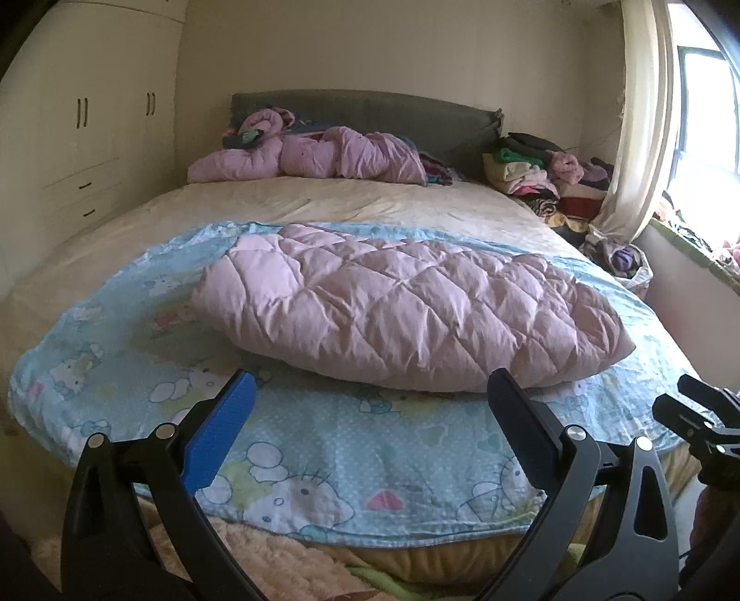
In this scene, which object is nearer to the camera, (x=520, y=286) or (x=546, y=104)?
(x=520, y=286)

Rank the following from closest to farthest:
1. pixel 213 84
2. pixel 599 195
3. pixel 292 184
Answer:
pixel 292 184
pixel 599 195
pixel 213 84

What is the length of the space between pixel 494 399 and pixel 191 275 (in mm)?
531

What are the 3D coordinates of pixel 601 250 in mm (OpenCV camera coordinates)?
(1431, -275, 1299)

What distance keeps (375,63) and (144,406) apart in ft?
8.070

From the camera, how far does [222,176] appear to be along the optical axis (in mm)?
1272

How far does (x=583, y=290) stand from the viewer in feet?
1.151

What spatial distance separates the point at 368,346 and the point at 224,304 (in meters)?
0.127

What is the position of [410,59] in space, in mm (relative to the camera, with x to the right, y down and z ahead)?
(326, -1874, 1663)

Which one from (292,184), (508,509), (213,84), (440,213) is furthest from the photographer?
(213,84)

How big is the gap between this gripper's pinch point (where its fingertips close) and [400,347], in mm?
114

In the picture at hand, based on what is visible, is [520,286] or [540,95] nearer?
[520,286]

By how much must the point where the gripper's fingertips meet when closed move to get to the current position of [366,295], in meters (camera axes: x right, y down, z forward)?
(-0.003, -0.034, 0.128)

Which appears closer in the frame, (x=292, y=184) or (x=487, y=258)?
(x=487, y=258)

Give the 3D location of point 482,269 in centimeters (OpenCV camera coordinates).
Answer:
(14.5, -3.3, 34.4)

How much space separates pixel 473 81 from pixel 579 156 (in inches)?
48.29

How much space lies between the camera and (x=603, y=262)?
1242 mm

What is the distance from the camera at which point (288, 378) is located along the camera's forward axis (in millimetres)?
285

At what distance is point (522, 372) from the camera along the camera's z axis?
25.7cm

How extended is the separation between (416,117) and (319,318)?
81.25 inches

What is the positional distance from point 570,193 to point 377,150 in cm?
128.0

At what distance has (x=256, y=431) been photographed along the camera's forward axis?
226 millimetres

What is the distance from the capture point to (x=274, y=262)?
270mm

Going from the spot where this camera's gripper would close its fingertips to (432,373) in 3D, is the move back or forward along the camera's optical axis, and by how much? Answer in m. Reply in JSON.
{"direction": "forward", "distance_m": 0.117}

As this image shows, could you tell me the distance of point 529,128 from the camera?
1881mm

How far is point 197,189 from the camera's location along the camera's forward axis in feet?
3.742

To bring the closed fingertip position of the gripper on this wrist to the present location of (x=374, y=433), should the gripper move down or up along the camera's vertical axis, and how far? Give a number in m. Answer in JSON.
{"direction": "down", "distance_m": 0.094}
